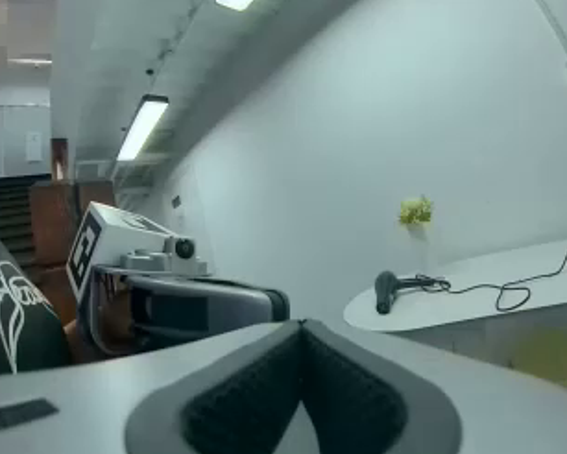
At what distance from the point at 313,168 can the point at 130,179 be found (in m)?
3.608

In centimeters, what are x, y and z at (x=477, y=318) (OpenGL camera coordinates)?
(49.9, -25.4, -62.9)

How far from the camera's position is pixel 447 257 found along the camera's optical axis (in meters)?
1.253

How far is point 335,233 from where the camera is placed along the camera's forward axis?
5.799ft

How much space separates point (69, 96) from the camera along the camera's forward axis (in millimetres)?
1723

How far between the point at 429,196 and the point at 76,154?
12.768ft

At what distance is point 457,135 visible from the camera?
1.100 metres

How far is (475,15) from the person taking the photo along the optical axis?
34.35 inches

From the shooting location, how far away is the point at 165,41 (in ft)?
5.953

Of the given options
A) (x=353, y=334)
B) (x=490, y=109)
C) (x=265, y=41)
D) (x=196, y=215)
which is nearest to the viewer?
(x=353, y=334)

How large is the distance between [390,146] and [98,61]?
229.0cm

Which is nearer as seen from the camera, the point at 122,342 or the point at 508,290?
the point at 122,342

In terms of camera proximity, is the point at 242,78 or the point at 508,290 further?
the point at 242,78

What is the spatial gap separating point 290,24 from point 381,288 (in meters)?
1.848

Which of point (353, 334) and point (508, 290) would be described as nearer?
point (353, 334)

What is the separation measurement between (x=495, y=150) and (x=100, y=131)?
3.627 m

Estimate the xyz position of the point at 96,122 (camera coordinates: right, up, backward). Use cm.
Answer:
(-206.1, 107.6, -260.1)

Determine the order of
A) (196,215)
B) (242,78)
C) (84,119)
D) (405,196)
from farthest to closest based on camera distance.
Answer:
(196,215) → (84,119) → (242,78) → (405,196)

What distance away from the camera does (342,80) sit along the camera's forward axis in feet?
4.879

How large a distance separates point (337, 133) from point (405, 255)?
81.9cm

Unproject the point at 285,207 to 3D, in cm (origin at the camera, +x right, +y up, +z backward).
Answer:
(1.3, 14.3, -206.9)

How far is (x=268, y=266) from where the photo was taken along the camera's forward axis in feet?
7.748

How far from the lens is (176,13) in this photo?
157.0 centimetres
